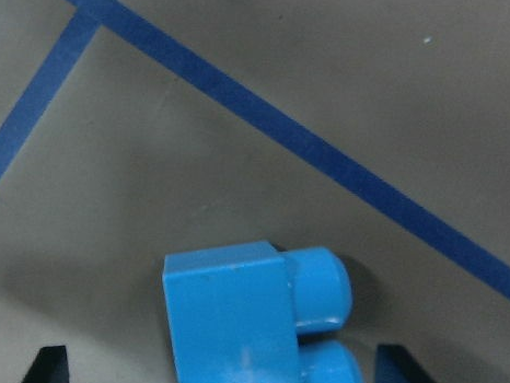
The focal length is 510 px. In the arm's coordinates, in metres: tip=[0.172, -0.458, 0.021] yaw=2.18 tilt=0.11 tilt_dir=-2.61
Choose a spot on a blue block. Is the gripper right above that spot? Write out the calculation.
Blue block: at (242, 302)
Spot straight below the gripper: (225, 355)
Error right in the image ≈ 0.005 m
Error up in the image ≈ 0.020 m
Image right, in the arm's axes = (cos(yaw), sin(yaw)) = (cos(2.18), sin(2.18)) = (-0.572, 0.820)
Image up, in the arm's axes = (-sin(yaw), cos(yaw)) = (-0.820, -0.572)
Move = error right · image right + error up · image up = 0.005 · (-0.572, 0.820) + 0.020 · (-0.820, -0.572) = (-0.019, -0.007) m
New position = tip + move = (0.172, -0.458) + (-0.019, -0.007) = (0.153, -0.465) m
Distance to move = √((-0.019)² + (-0.007)²) = 0.02025 m
Lined up (within 0.02 m)? 0.02025 ≥ 0.02, so no
